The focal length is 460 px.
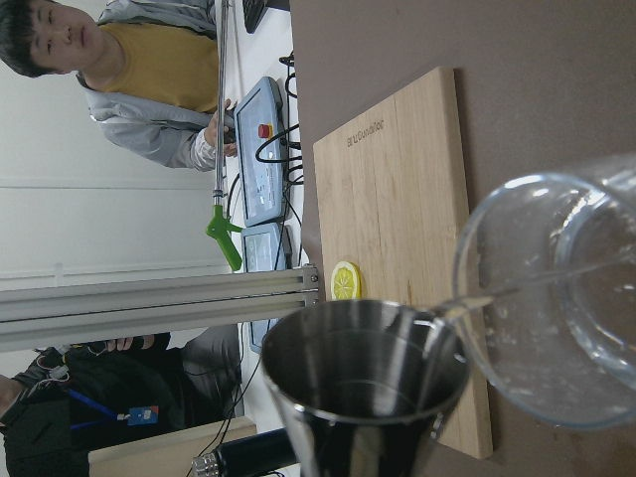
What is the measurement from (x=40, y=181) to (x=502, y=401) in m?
2.363

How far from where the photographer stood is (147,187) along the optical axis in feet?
7.887

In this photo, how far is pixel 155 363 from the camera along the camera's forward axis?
152.8 cm

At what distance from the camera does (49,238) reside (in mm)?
2177

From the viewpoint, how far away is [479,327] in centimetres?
14.4

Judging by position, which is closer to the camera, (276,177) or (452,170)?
(452,170)

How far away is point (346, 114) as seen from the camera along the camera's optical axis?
0.556 meters

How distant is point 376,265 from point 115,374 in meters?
1.336

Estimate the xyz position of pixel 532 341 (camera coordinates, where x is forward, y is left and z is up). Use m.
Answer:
(0.145, -0.067, -0.031)

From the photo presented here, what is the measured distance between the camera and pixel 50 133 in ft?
7.260

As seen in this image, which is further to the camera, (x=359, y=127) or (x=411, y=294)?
(x=359, y=127)

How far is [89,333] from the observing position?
497mm

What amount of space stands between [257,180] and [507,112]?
0.737 m

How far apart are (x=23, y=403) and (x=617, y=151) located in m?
1.158

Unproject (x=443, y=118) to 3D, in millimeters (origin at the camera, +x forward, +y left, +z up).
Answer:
(390, -106, 103)

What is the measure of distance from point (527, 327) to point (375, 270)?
1.114 ft

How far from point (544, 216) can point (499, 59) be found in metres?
0.267

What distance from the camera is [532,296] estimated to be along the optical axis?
0.151 metres

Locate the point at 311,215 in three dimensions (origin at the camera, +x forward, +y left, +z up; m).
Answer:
(0.641, 0.010, 0.036)

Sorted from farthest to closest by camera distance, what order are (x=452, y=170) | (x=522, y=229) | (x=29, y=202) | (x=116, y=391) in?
1. (x=29, y=202)
2. (x=116, y=391)
3. (x=452, y=170)
4. (x=522, y=229)

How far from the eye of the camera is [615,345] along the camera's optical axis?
153 millimetres

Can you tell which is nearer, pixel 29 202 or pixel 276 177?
pixel 276 177

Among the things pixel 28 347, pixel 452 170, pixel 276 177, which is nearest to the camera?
pixel 452 170
